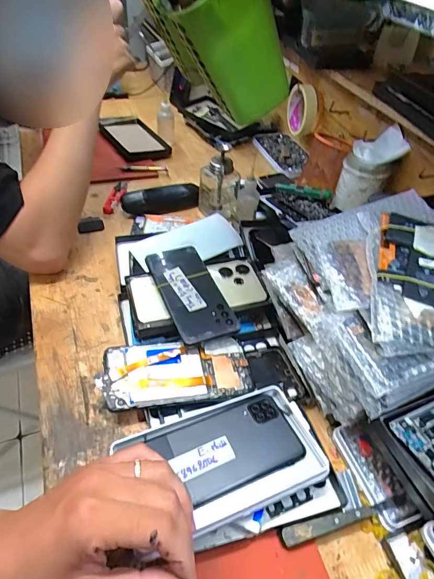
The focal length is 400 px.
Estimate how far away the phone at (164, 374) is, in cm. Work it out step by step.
Edges: (94, 381), (248, 363)
Actual size across the line of sight ≈ 17.3 cm
Apparent size = sqrt((248 - 94)^2 + (381 - 363)^2) = 155 px
Depth = focal length * actual size / apparent size = 400 * 17.3 / 155 = 44.6 cm
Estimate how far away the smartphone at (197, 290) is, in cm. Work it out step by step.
Edges: (171, 250), (213, 339)
Actual size across the line of sight ≈ 12.6 cm
Apparent size = sqrt((213 - 171)^2 + (339 - 250)^2) = 98 px
Depth = focal length * actual size / apparent size = 400 * 12.6 / 98 = 51.4 cm
